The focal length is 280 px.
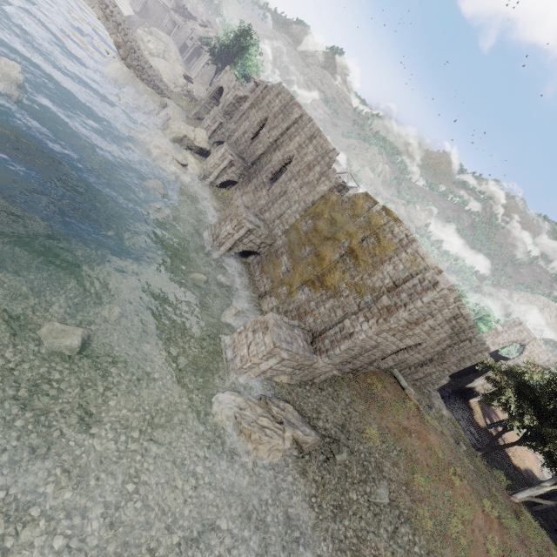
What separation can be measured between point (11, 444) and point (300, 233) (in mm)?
15827

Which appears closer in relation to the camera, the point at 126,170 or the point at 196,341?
the point at 196,341

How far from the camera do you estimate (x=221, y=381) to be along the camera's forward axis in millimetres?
12461

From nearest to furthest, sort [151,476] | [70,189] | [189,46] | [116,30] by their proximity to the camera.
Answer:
[151,476] → [70,189] → [116,30] → [189,46]

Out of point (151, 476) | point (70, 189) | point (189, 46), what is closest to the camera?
point (151, 476)

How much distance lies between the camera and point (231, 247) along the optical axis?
19.3 meters

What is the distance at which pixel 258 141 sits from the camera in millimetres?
27250

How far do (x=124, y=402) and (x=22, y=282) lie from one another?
18.4 feet

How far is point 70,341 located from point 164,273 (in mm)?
6428

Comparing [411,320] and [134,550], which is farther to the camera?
[411,320]

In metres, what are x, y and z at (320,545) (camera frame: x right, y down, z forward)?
(1.53, 9.70, 10.12)

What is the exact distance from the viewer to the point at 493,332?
34812 mm

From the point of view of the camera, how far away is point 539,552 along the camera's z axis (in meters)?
15.7

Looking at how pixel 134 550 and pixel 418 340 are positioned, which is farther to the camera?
pixel 418 340

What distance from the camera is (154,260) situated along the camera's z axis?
15.3 meters

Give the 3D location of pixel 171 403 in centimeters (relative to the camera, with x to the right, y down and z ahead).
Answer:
(-400, 465, 1037)

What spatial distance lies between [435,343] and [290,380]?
9608 millimetres

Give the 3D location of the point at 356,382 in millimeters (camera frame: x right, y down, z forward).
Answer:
(4790, 6395, 17125)

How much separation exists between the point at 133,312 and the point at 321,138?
58.7ft

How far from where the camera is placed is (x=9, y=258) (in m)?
10.1

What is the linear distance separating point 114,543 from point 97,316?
279 inches

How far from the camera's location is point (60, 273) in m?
11.1

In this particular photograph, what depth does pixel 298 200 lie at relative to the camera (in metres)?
19.6
